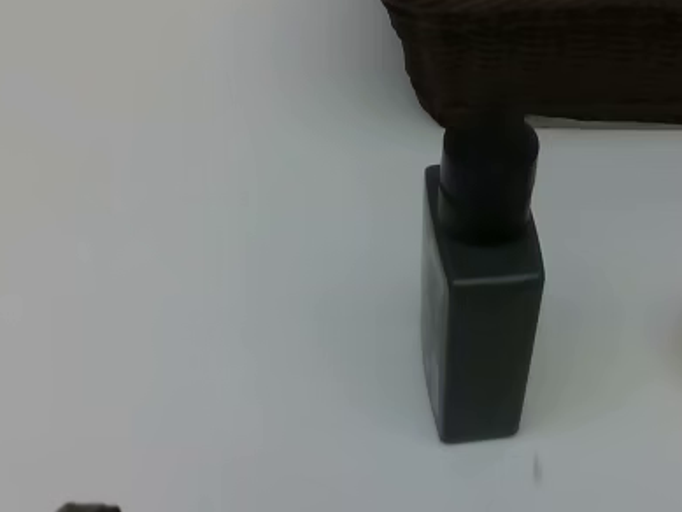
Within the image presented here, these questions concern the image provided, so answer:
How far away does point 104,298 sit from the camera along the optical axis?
1.617ft

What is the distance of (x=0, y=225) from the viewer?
1.722 feet

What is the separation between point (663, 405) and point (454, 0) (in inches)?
7.74

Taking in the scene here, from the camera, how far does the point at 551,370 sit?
45.7 centimetres

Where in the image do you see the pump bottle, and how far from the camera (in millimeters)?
(483, 321), 356 millimeters

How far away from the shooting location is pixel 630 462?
426mm

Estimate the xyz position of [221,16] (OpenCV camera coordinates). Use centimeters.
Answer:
(-6.9, -14.0, 63.5)

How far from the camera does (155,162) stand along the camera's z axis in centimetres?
55.4

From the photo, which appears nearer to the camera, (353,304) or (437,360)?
(437,360)

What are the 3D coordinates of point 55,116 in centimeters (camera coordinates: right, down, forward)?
(-15.0, -7.3, 57.8)

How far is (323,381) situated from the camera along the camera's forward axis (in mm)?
458

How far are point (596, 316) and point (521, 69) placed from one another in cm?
12.9

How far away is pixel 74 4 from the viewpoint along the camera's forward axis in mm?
645

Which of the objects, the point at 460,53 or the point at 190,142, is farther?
the point at 190,142

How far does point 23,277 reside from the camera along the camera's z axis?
0.502 m

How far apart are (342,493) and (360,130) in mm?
216

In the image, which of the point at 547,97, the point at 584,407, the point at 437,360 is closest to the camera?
the point at 437,360

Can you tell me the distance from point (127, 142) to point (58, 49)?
91mm
